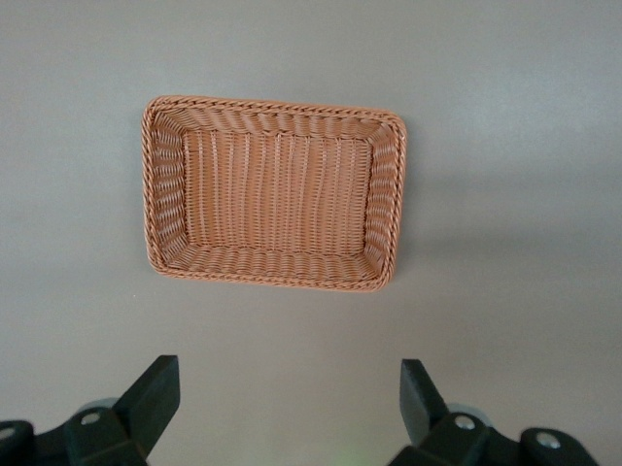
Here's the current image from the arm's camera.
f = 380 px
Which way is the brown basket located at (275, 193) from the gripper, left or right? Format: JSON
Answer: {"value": "left"}
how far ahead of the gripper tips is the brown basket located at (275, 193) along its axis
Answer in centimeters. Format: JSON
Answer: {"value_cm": 40.4}
